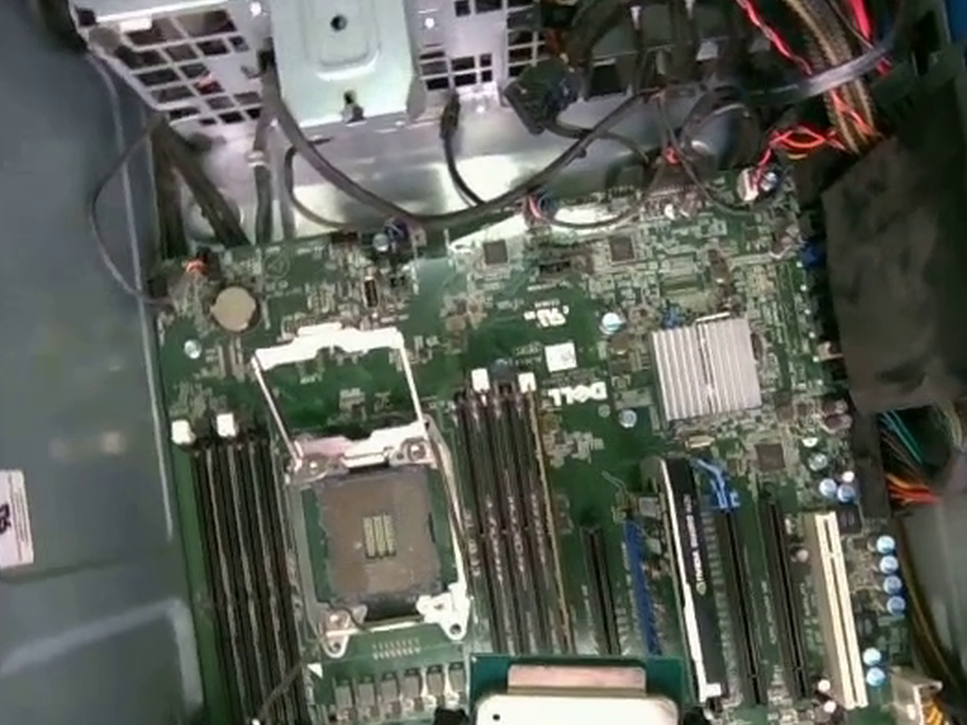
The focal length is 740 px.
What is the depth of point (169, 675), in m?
0.32
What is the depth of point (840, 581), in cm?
31.8
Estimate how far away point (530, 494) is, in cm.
33.2
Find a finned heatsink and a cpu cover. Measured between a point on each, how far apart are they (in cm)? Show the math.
Finned heatsink: at (706, 369), depth: about 32.9 cm
Cpu cover: at (338, 381), depth: about 34.0 cm
Gap across the image: about 16.7 cm
Depth gap = 34.0 - 32.9 = 1.1 cm
Total distance = sqrt(gap across the image^2 + depth gap^2) = sqrt(16.7^2 + 1.1^2) = 16.7 cm
